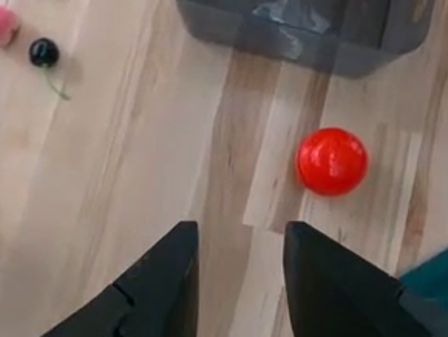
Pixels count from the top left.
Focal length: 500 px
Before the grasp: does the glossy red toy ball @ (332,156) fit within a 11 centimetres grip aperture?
yep
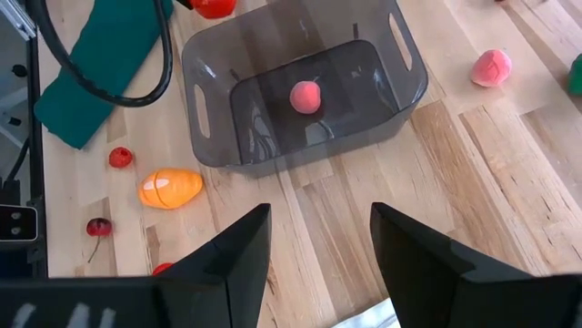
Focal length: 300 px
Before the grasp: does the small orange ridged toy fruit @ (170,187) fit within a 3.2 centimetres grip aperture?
nope
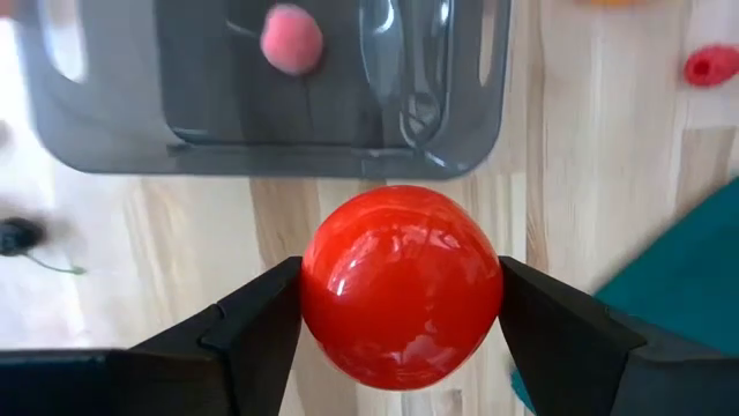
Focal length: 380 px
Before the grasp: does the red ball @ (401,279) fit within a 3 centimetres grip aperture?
nope
